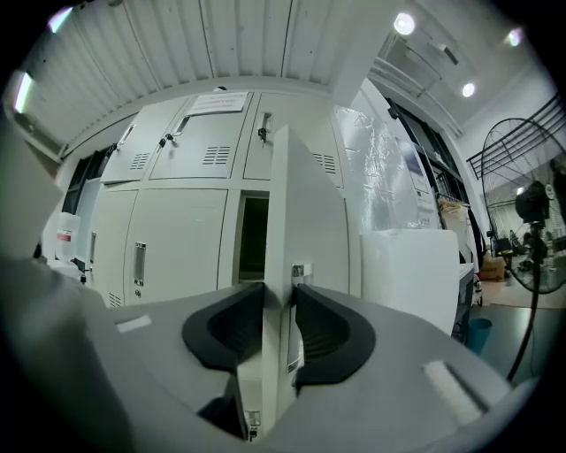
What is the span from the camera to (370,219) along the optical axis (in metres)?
0.409

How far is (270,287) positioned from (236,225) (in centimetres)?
20.7

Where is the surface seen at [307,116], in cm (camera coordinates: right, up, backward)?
(8.5, 36.9, -38.6)

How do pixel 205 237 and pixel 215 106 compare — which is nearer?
pixel 205 237

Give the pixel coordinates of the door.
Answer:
(310, 213)

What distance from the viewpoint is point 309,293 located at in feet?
0.271

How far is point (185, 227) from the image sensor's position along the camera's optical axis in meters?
0.266

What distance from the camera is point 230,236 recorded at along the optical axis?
0.273 meters

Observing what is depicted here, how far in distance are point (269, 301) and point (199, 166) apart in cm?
36.0

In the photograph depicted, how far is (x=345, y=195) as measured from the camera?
1.069 feet

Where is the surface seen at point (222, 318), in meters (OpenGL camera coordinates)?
(-0.029, -0.046, -0.053)

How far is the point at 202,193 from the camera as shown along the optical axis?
0.288m

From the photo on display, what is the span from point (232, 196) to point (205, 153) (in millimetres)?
164

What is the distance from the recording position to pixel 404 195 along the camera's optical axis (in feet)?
1.507

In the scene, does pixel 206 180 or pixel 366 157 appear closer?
pixel 206 180

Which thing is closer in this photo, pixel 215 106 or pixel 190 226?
pixel 190 226

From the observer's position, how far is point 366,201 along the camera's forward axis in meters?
0.422

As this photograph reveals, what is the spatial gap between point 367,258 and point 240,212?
32.6 cm
